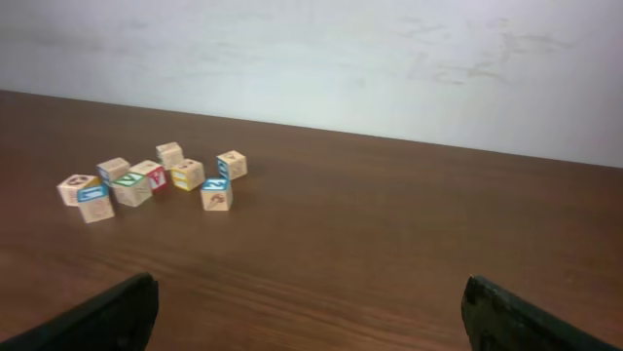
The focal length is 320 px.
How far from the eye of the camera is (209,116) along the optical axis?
2.249ft

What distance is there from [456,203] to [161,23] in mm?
622

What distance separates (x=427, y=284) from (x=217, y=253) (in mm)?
217

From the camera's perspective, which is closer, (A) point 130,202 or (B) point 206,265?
(B) point 206,265

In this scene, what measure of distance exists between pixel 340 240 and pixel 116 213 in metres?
0.277

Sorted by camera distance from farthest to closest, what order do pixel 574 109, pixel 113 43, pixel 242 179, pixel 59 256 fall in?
pixel 113 43
pixel 574 109
pixel 242 179
pixel 59 256

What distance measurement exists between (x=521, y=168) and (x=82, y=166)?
70.7cm

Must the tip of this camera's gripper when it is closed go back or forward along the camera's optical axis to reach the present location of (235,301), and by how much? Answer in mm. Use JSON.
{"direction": "forward", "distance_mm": 190}

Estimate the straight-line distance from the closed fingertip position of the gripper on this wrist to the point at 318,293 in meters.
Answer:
0.214

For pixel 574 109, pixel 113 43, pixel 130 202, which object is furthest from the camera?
pixel 113 43

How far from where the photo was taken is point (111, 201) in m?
0.409

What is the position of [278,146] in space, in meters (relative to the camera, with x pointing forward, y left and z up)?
(0.565, 0.053, 0.049)

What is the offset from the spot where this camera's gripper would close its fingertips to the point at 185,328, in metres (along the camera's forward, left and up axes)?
(0.166, 0.102, -0.093)

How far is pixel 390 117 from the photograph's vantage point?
0.595m

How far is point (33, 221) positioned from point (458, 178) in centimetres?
57.0

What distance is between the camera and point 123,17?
62.8 cm

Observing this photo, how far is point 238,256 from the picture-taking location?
1.086 ft

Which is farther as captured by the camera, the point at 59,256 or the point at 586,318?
the point at 59,256

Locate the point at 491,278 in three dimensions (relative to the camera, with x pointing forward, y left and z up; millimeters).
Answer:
(316, -184, -105)

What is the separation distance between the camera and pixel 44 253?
0.328 meters

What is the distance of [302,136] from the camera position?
0.607 meters

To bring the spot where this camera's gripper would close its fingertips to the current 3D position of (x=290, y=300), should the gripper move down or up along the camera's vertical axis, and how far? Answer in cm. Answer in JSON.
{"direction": "down", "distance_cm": 8.0}

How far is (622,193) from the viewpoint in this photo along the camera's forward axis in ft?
1.516

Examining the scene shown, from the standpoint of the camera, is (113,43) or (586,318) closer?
(586,318)

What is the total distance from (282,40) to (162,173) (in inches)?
12.59

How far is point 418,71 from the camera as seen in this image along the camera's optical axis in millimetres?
543

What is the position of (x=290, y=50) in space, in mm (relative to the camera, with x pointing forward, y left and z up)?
(581, 33, 228)
